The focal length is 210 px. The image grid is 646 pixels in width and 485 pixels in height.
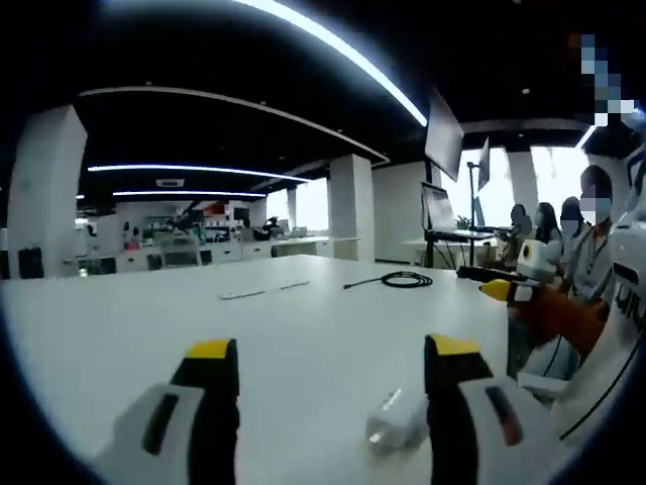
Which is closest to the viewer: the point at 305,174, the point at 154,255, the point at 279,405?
the point at 279,405

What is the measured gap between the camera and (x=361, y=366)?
234 mm

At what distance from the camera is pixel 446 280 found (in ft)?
1.999

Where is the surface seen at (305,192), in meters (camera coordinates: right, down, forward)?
(-0.714, -1.560, 6.708)

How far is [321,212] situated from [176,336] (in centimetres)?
622.7

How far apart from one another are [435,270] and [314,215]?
19.321 ft

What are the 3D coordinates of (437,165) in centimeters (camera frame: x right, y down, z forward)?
(51.7, -35.6, 85.8)

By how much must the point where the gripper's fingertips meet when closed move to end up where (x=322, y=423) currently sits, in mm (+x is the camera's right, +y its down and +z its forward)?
(-2, 114, 14)

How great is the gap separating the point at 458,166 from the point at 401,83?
2.009 m

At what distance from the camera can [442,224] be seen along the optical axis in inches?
37.26

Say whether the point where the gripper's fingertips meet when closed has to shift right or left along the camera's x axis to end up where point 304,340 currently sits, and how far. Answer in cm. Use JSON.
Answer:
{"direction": "left", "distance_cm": 3.4}

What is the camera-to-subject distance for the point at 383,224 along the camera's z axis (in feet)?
19.248

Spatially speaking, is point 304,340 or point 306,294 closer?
point 304,340

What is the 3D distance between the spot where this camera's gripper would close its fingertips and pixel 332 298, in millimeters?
401

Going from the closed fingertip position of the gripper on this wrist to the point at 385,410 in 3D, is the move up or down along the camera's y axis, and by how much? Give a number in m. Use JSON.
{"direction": "down", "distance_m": 0.077}

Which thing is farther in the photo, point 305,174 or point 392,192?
point 305,174

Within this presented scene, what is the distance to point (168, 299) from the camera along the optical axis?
441 mm

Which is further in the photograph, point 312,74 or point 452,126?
point 312,74

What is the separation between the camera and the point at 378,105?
2.945 m

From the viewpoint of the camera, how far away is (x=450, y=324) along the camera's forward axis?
313 mm

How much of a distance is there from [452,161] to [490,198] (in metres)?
4.129

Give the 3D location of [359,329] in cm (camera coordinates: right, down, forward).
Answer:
(5.5, 15.2, 34.0)

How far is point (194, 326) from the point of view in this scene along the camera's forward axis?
319 mm

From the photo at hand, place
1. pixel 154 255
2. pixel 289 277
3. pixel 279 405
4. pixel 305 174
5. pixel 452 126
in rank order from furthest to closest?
pixel 305 174, pixel 154 255, pixel 452 126, pixel 289 277, pixel 279 405

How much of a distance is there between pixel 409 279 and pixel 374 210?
219.54 inches

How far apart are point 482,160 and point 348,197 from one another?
368.1 cm

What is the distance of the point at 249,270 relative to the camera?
878 mm
